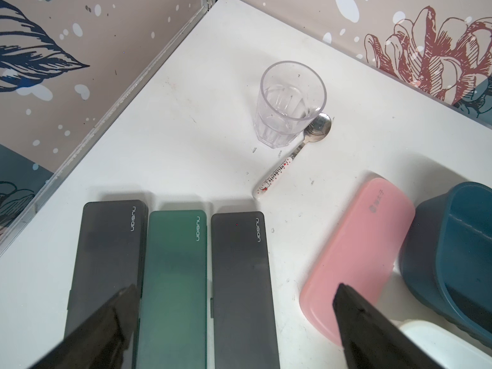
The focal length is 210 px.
Camera directions only: what left/right, up/down and forward/back move takes the metal spoon at (x=317, y=130) to the black case at (x=243, y=306)?
A) left: 11.7 cm, down: 20.2 cm and back: 9.1 cm B) right: 11.7 cm, down: 20.2 cm and back: 9.1 cm C) left: 11.7 cm, up: 20.2 cm and back: 9.1 cm D) right: 11.7 cm, up: 20.2 cm and back: 9.1 cm
A
Would the smooth pink pencil case at (x=359, y=254) come within reach after the fingertips travel 50 cm straight toward it?
A) Yes B) No
A
